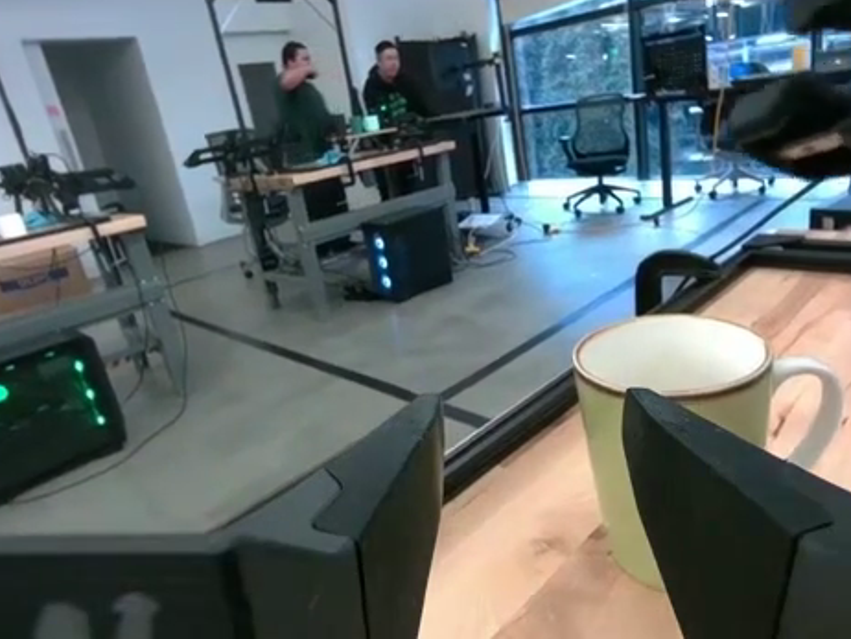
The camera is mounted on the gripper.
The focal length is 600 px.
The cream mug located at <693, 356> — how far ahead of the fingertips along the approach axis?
approximately 161 mm
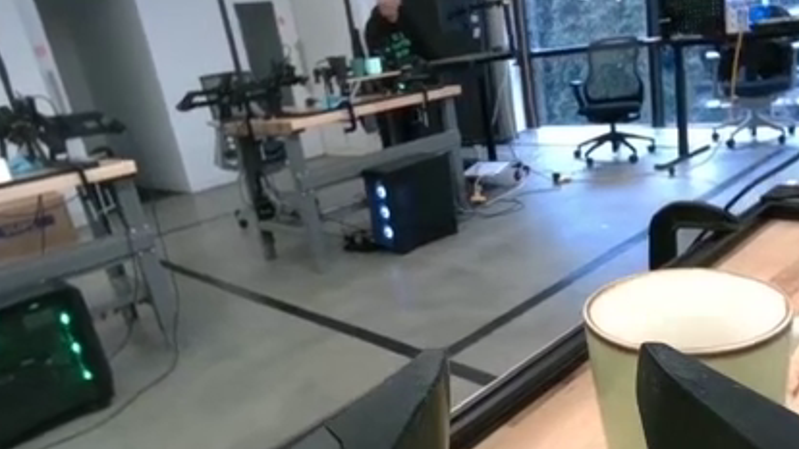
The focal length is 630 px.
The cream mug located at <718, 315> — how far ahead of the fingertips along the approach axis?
approximately 160 mm
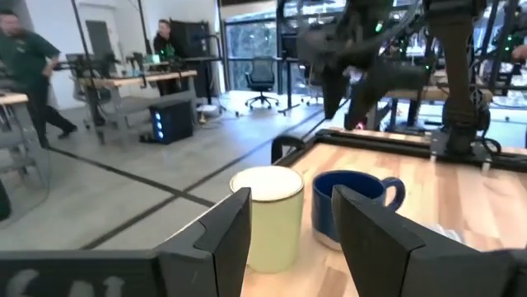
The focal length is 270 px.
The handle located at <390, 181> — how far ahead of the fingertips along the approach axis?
approximately 276 mm
